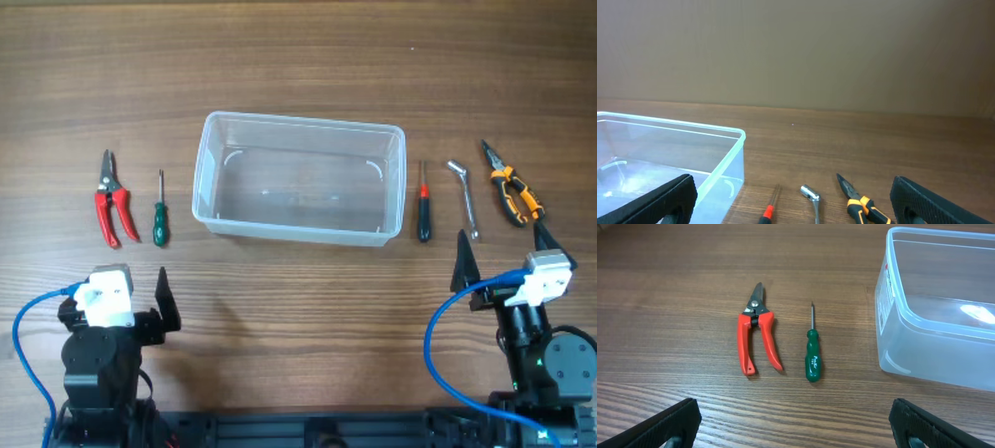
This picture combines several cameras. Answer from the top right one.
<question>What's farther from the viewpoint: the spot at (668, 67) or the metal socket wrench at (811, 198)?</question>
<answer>spot at (668, 67)</answer>
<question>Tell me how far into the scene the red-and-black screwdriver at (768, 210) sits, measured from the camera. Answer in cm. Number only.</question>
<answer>28.4</answer>
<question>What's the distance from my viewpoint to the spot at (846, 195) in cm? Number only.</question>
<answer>31.8</answer>
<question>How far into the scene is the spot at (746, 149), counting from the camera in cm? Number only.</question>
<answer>43.9</answer>
